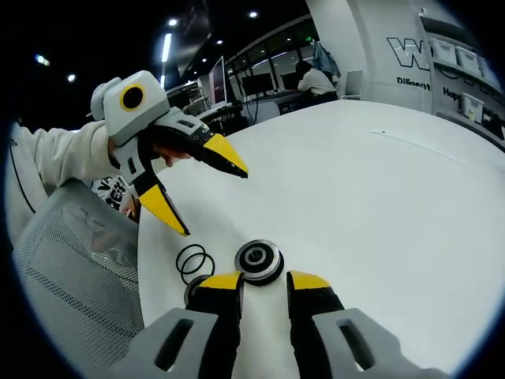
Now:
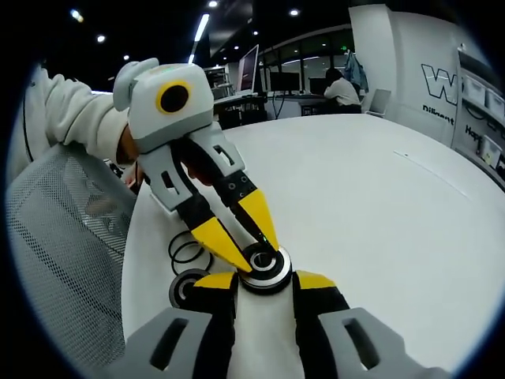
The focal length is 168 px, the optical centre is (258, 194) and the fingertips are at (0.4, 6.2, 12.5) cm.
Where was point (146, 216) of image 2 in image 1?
[151, 240]
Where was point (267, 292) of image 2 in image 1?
[263, 282]
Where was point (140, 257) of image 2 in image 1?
[152, 277]
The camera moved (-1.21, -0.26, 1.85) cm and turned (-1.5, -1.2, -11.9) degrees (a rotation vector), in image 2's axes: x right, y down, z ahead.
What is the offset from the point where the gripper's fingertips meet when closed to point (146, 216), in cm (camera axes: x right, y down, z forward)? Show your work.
Same point in image 1: (151, 240)
Lens distortion: too large to triangulate
Depth by eye ≈ 20.8 cm
Right of the camera ≈ -16.8 cm
Down from the camera ≈ 3.4 cm
Offset = (right, down, depth) - fingertips = (-16.8, 3.4, 20.8) - (0.4, 6.2, 12.5) = (-17.2, -2.8, 8.3) cm
Between the fingers? no
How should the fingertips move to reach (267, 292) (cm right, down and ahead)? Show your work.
Same point in image 1: (263, 282)
Lens distortion: too large to triangulate
Depth by eye ≈ 11.2 cm
Right of the camera ≈ 0.7 cm
Down from the camera ≈ 7.5 cm
Offset = (right, down, depth) - fingertips = (0.7, 7.5, 11.2) - (0.4, 6.2, 12.5) = (0.3, 1.3, -1.3) cm
Between the fingers? maybe
